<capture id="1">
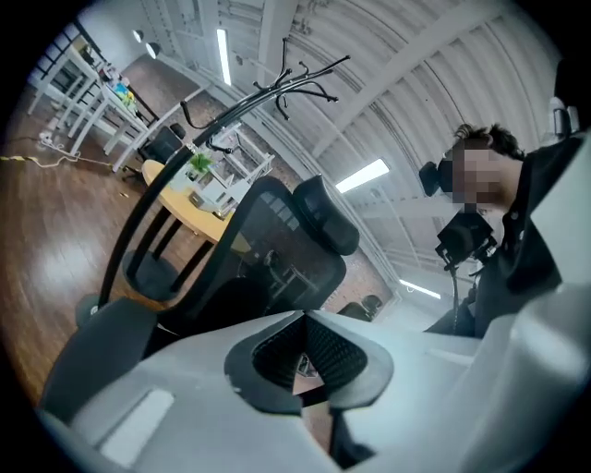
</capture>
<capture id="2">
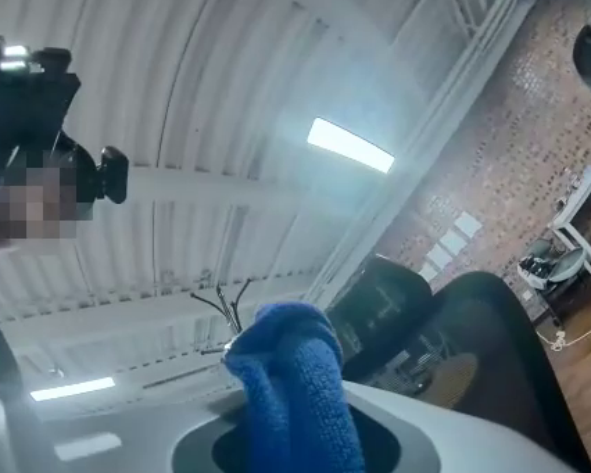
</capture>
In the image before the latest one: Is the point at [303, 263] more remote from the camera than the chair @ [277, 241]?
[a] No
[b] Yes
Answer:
[b] Yes
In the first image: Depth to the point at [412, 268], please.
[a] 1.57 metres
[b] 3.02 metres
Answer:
[b] 3.02 metres
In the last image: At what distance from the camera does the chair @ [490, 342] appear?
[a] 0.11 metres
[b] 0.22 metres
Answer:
[b] 0.22 metres
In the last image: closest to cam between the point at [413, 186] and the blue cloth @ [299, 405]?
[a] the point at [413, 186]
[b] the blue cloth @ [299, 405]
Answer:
[b] the blue cloth @ [299, 405]
